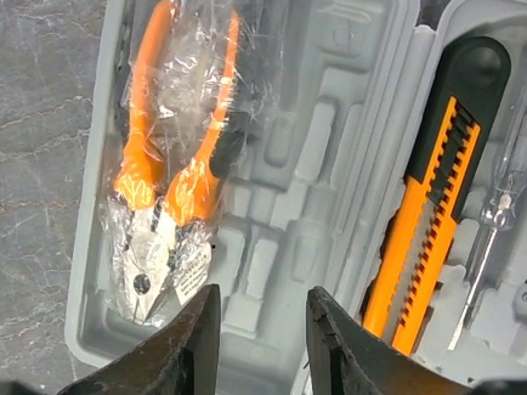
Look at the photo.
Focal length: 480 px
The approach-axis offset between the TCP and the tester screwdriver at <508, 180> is 6 cm.
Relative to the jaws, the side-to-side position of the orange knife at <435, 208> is 7 cm to the right.
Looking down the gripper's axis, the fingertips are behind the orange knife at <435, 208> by 5 cm.
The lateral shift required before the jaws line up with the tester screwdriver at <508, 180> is 10 cm to the right.
